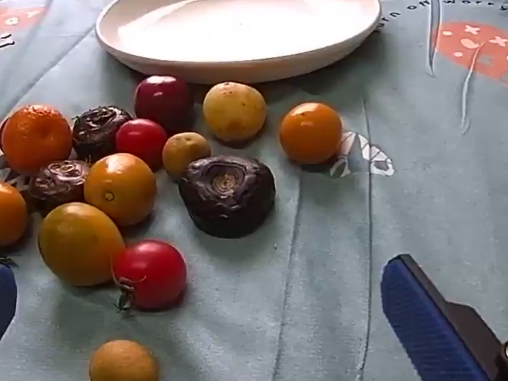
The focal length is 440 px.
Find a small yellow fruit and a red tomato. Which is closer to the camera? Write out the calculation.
Small yellow fruit: at (232, 109), depth ≈ 26.2 cm
Red tomato: at (148, 270), depth ≈ 17.7 cm
Compare the depths: 17.7 < 26.2
Closer to the camera: red tomato
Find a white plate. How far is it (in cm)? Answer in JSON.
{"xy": [260, 21], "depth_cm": 41.2}
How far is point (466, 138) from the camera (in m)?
0.234
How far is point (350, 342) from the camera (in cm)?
15.4
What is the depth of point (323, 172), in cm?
23.8
